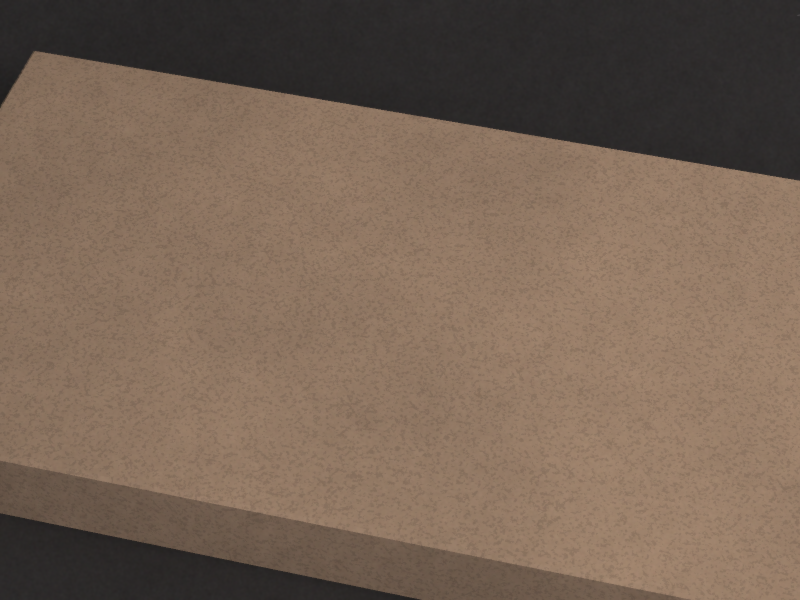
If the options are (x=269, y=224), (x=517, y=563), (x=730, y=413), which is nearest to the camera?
(x=517, y=563)

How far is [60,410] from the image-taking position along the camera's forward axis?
451mm

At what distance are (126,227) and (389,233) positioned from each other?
0.064 metres

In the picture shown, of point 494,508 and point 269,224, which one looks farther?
point 269,224

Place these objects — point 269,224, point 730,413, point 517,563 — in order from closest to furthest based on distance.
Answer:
point 517,563
point 730,413
point 269,224

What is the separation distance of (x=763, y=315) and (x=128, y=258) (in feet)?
0.496

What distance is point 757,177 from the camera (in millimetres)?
513

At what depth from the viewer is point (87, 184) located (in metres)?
0.505

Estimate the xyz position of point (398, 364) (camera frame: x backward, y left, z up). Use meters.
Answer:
(-0.463, 0.000, -0.015)

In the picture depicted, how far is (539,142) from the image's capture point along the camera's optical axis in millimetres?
521

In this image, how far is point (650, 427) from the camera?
1.481ft

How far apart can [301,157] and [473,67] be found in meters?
0.082

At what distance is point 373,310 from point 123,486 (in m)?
0.076

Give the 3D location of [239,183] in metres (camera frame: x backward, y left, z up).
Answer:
(-0.507, 0.040, 0.029)

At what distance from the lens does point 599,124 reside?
55.8 centimetres

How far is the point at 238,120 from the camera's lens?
52.4 cm

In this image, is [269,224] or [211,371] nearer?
[211,371]

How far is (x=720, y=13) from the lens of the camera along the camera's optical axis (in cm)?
59.6

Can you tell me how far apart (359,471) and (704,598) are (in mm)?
79

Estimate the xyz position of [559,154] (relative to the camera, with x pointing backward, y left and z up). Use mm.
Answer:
(-518, -41, 37)

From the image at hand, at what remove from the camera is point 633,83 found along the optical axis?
572mm

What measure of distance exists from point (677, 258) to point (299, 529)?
12.1cm

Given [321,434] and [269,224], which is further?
[269,224]
